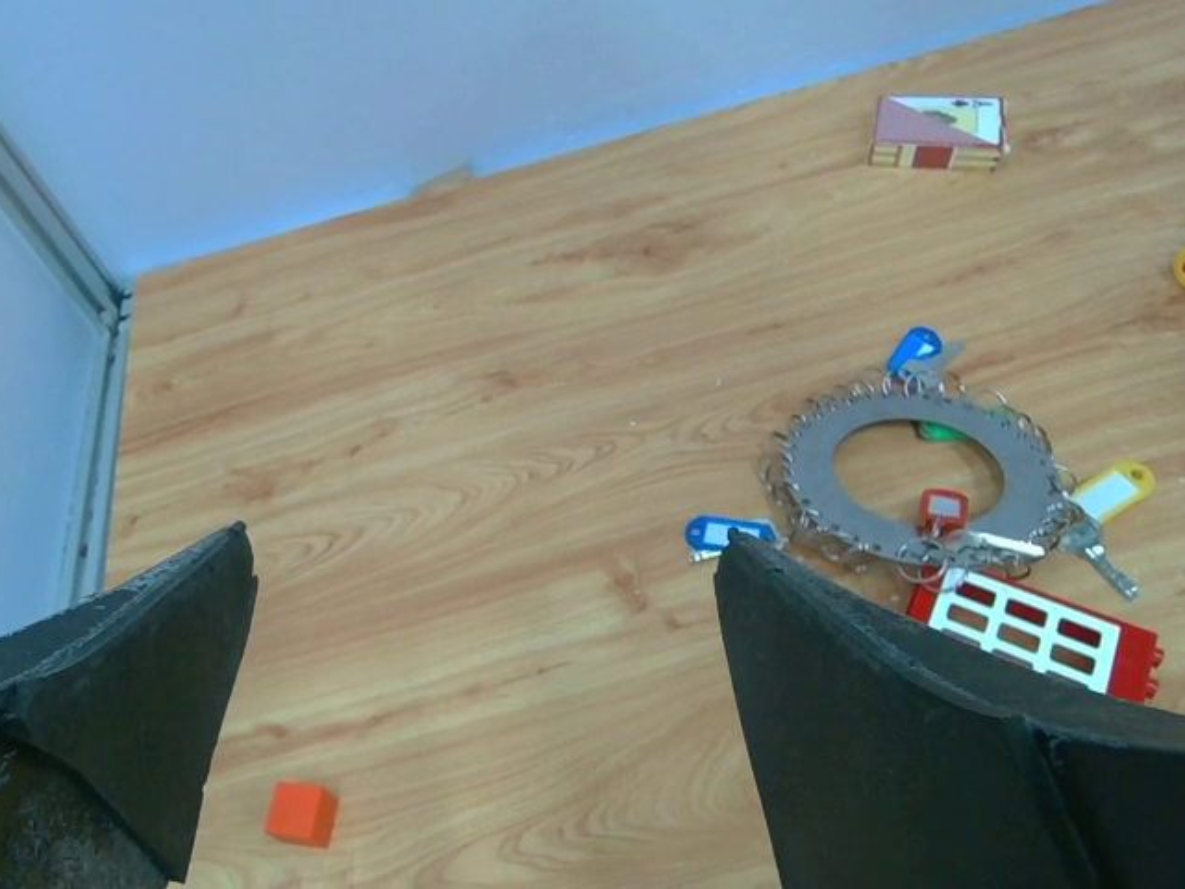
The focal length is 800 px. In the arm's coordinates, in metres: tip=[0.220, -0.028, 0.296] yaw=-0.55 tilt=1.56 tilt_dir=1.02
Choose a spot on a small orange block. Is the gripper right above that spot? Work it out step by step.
Small orange block: pixel (300, 823)
Going straight down, the gripper lands at: (606, 863)
Gap right in the image ≈ -0.144 m
Gap up in the image ≈ 0.019 m
Image right, in the arm's axes = (cos(yaw), sin(yaw)) = (cos(-0.55), sin(-0.55)) = (0.853, -0.523)
Image up, in the arm's axes = (-sin(yaw), cos(yaw)) = (0.523, 0.853)
Move = gap right · image right + gap up · image up = -0.144 · (0.853, -0.523) + 0.019 · (0.523, 0.853) = (-0.113, 0.092) m
Goal = tip + move = (0.220, -0.028) + (-0.113, 0.092) = (0.107, 0.064) m
Distance to move = √((-0.113)² + 0.092²) = 0.146 m
Lined up (within 0.02 m)? 0.146 ≥ 0.02, so no
